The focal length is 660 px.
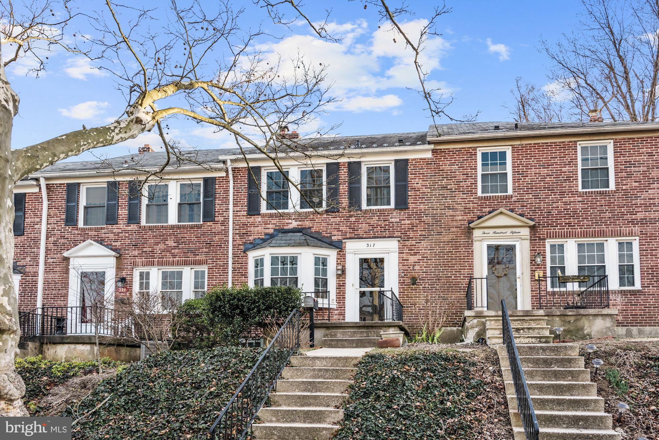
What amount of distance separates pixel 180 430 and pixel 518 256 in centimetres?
1012

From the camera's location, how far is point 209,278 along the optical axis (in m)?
18.2

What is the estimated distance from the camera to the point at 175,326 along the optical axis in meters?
16.1

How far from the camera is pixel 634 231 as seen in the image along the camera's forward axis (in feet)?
53.3

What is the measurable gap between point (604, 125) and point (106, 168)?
1388 cm

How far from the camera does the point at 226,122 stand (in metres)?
11.4

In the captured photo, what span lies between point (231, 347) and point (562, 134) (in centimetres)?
1018

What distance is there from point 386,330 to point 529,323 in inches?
131

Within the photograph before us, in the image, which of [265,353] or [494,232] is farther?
[494,232]

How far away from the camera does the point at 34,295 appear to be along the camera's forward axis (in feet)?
61.9

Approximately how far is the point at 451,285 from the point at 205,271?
267 inches

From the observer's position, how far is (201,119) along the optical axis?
11.0 meters

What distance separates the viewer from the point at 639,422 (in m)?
8.91

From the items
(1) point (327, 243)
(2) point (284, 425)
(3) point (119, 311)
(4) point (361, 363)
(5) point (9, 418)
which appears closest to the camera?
(5) point (9, 418)

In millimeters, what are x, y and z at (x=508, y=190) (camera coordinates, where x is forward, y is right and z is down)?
(17094, 4673, -782)

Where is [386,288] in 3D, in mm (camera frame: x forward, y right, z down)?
(17172, 1507, 1788)

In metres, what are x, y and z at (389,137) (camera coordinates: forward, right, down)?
(19.44, 1.77, -2.45)

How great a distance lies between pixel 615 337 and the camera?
1338 centimetres

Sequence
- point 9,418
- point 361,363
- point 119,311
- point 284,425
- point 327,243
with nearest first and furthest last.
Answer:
1. point 9,418
2. point 284,425
3. point 361,363
4. point 119,311
5. point 327,243

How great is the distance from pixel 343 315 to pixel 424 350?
574 centimetres

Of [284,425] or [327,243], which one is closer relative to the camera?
[284,425]

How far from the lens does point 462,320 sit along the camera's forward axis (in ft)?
51.9

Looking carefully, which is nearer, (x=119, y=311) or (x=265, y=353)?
(x=265, y=353)
